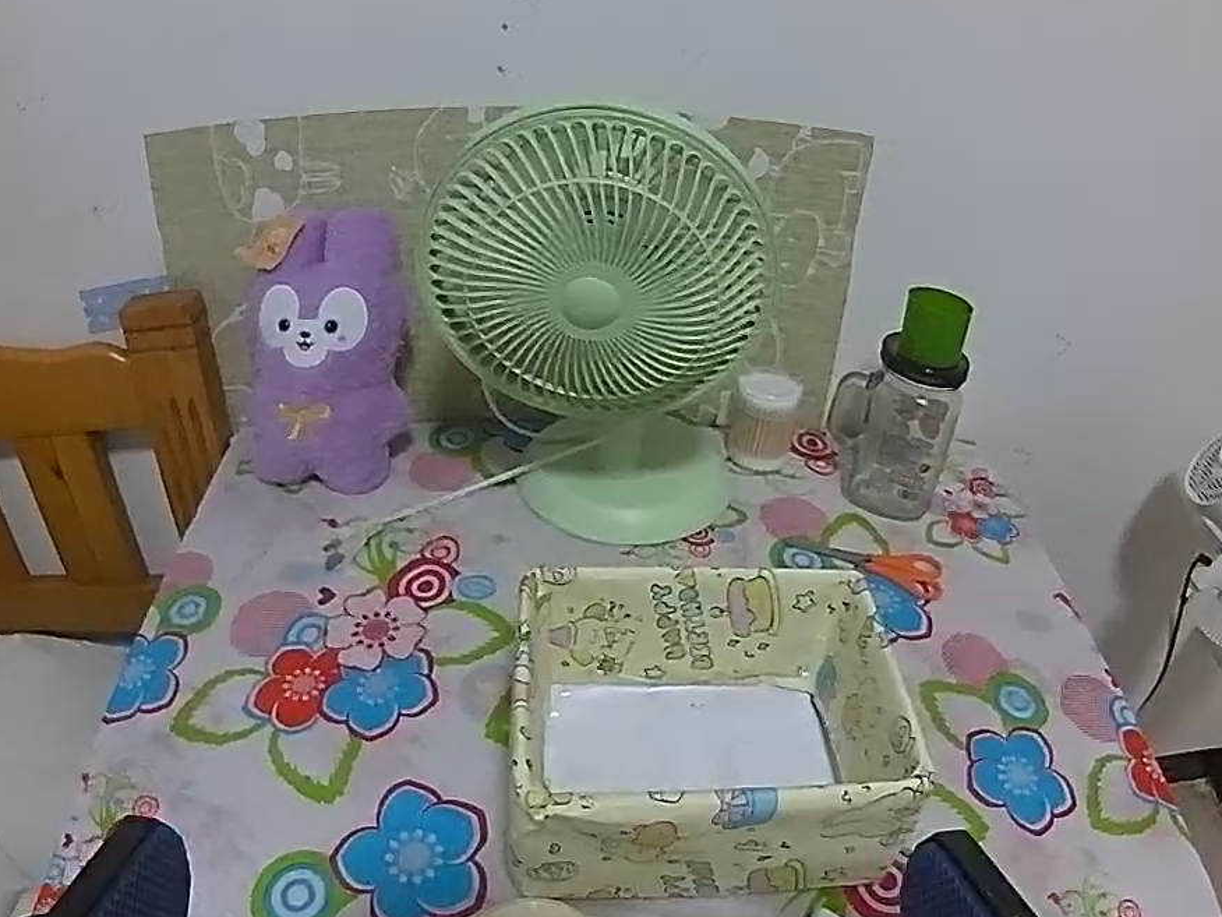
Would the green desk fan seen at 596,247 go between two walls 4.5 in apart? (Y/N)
N.
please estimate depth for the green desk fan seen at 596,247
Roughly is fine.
18 in.
